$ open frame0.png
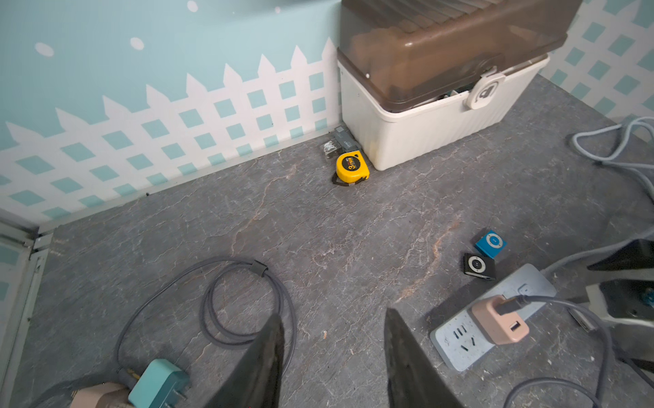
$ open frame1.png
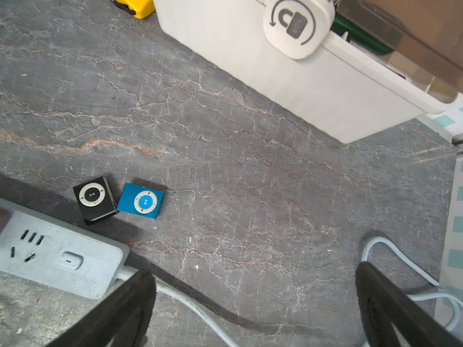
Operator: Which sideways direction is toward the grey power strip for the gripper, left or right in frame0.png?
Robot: right
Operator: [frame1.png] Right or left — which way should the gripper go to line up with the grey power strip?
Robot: left
